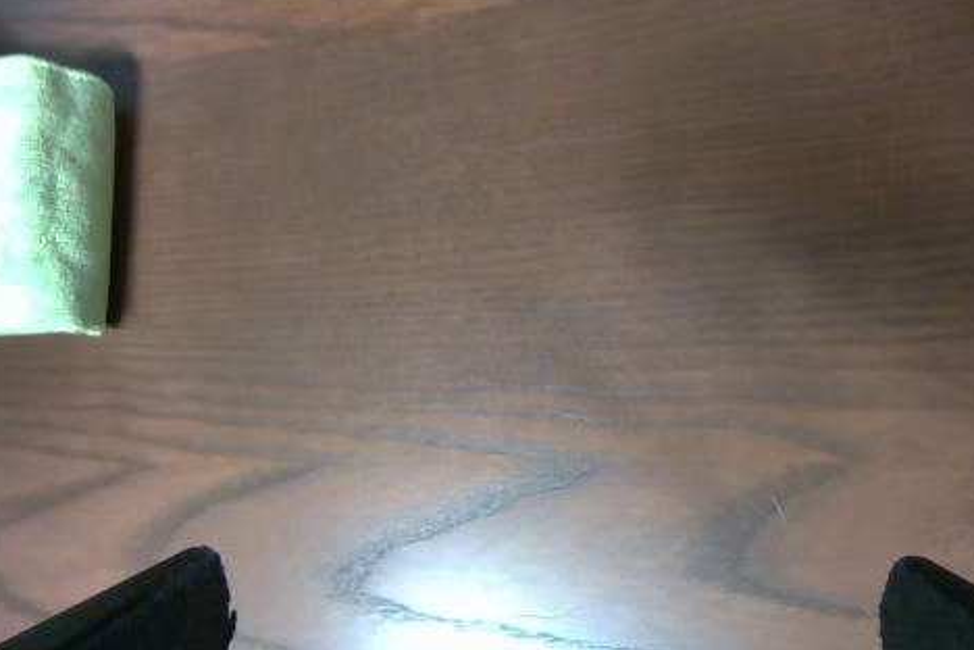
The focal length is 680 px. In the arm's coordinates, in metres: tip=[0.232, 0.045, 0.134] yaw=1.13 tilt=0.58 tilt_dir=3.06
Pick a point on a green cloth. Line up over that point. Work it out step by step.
Green cloth: pixel (1, 121)
Spot straight below the gripper: (642, 504)
Error right in the picture ≈ -0.248 m
Error up in the picture ≈ 0.146 m
Picture right, in the arm's axes = (cos(yaw), sin(yaw)) = (cos(1.13), sin(1.13)) = (0.427, 0.904)
Picture up, in the arm's axes = (-sin(yaw), cos(yaw)) = (-0.904, 0.427)
Move = error right × picture right + error up × picture up = -0.248 × (0.427, 0.904) + 0.146 × (-0.904, 0.427) = (-0.238, -0.162) m
New position = tip + move = (0.232, 0.045) + (-0.238, -0.162) = (-0.006, -0.117) m
Distance to move = √((-0.238)² + (-0.162)²) = 0.288 m
Lined up to begin with (within 0.02 m)? 0.288 ≥ 0.02, so no
